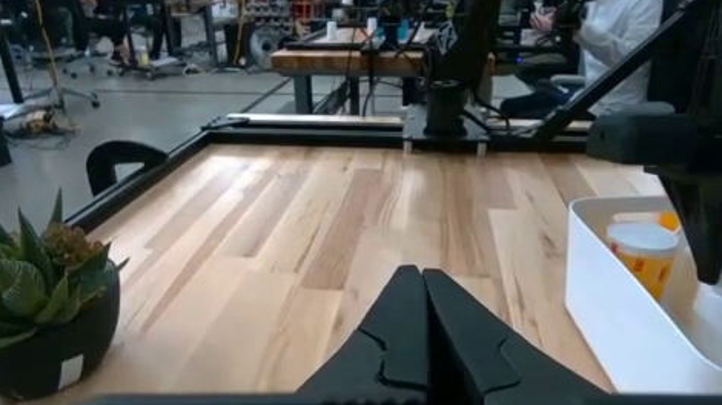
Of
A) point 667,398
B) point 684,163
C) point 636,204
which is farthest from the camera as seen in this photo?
point 636,204

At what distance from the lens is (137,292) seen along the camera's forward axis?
423 mm

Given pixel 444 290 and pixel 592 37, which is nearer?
pixel 444 290

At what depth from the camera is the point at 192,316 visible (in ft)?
1.280

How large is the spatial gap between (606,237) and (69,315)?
34.9 cm

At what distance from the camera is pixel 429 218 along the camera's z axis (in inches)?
21.17

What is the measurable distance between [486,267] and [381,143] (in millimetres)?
363

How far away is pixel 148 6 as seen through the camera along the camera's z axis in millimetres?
4818

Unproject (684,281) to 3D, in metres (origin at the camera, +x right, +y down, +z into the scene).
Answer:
(0.237, 0.058, 0.352)

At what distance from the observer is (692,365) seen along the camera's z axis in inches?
8.63

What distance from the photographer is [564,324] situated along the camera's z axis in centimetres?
36.9

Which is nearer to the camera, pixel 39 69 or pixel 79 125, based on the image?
pixel 79 125

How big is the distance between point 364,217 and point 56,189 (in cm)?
280.1

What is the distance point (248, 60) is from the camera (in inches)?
198.24

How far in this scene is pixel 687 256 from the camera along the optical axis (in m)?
0.352

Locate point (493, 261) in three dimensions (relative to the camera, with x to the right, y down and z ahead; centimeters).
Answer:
(12.3, 5.4, 45.4)

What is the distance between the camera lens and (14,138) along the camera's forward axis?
3.627 m

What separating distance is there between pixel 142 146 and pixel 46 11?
4.093 meters

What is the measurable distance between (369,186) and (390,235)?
13.2 centimetres

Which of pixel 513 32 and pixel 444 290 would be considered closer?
pixel 444 290

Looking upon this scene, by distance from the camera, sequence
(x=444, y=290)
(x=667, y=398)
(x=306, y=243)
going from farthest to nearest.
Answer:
(x=306, y=243) > (x=444, y=290) > (x=667, y=398)

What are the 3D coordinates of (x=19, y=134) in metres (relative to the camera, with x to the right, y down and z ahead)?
(-2.454, -0.491, 3.656)

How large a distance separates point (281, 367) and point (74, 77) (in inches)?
222.78
